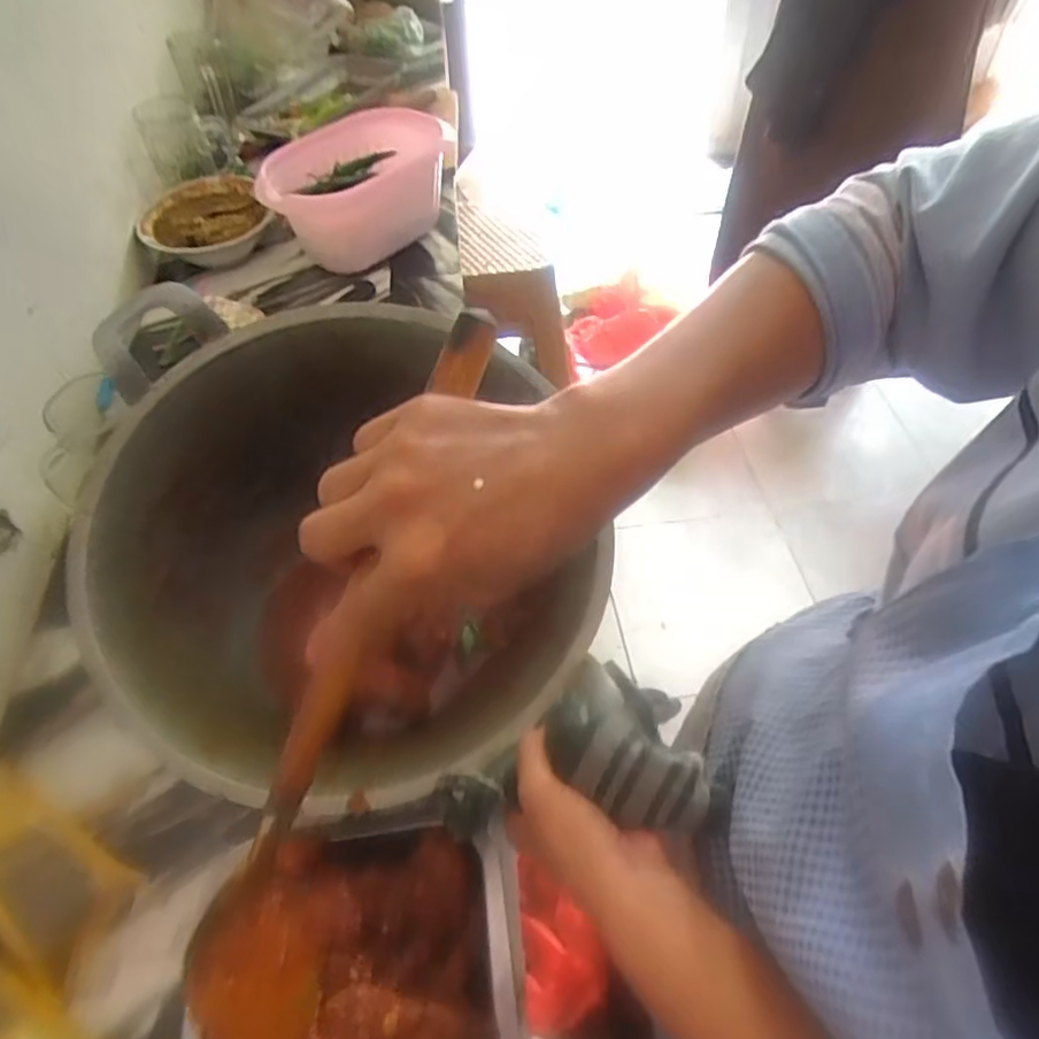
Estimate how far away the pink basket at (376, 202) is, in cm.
89.9
